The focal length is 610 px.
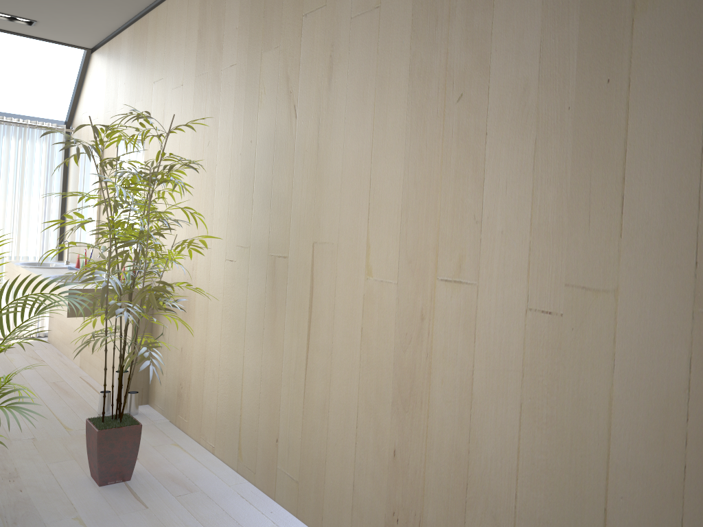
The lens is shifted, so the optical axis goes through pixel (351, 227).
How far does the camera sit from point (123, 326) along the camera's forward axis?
4.09m

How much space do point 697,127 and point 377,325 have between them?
1.24 meters

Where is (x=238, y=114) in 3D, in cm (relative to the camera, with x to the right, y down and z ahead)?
(-59, -59, 319)

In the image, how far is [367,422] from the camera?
88.2 inches

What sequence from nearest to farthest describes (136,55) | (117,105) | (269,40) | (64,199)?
(269,40), (136,55), (117,105), (64,199)

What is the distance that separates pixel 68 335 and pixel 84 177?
141 cm

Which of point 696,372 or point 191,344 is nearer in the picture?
point 696,372

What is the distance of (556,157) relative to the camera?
1.67 m

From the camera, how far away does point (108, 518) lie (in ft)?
8.12

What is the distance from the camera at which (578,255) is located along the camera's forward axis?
1599 mm

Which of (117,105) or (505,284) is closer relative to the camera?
(505,284)

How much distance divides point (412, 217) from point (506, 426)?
74 centimetres

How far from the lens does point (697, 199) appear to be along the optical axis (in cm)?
137

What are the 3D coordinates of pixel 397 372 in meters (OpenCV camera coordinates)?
(0.16, 0.51, 2.13)

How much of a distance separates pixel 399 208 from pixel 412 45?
58 cm

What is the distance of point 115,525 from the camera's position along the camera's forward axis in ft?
7.95

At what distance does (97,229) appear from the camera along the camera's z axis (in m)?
2.88

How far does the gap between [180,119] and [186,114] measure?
3.5 inches

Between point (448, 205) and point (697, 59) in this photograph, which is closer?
point (697, 59)

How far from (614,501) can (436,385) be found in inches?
24.8

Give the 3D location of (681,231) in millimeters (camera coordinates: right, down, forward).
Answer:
(758, 10, 1396)

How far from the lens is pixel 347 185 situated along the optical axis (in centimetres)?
241

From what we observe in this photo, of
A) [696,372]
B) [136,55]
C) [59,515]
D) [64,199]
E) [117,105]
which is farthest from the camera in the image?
[64,199]
